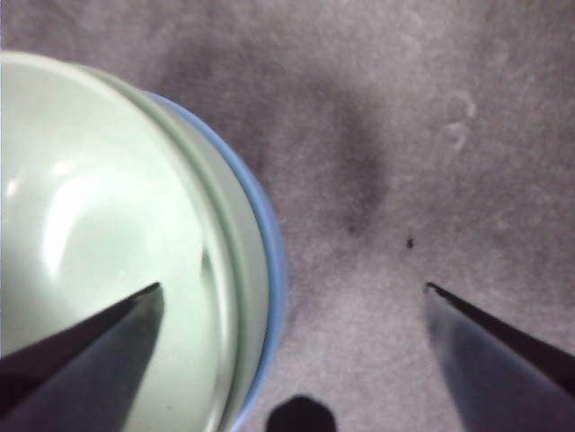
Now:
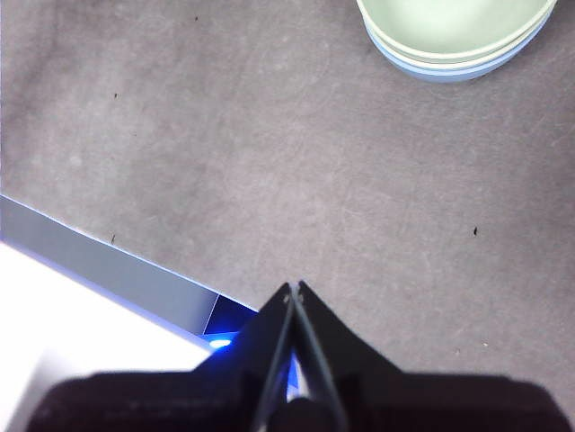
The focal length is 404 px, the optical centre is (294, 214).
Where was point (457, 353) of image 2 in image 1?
out of view
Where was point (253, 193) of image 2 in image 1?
out of view
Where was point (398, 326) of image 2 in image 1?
out of view
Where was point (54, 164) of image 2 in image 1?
out of view
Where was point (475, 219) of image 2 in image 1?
out of view
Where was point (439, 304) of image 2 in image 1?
out of view
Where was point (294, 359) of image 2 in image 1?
on the gripper
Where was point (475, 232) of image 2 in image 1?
out of view
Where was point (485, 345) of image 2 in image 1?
out of view
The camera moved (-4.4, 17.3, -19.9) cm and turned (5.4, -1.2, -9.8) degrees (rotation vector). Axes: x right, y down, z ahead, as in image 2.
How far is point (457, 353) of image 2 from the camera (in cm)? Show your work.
Match in image 1: out of view, so can't triangulate
Estimated depth ≈ 31.5 cm
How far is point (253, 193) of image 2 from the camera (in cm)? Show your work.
Match in image 1: out of view, so can't triangulate
Estimated depth ≈ 38.6 cm
